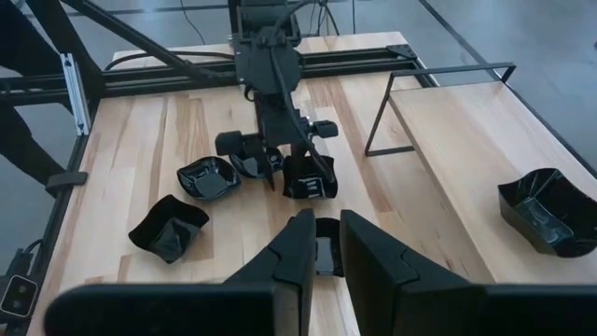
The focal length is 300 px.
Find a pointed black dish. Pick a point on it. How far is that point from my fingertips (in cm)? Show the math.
Where the fingertips would meet: at (327, 219), depth ≈ 10.9 cm
Pointed black dish: at (546, 208), depth ≈ 31.9 cm
Forward = object depth - fingertip depth = 31.9 - 10.9 = 21.0 cm
Right of the fingertips ≈ 25.3 cm
Down from the fingertips ≈ 2.5 cm
Distance = sqrt(forward^2 + right^2 + down^2) = sqrt(21.0^2 + 25.3^2 + 2.5^2) = 33.0 cm
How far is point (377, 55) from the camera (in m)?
0.762
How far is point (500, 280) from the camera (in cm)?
29.0
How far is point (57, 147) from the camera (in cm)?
56.1
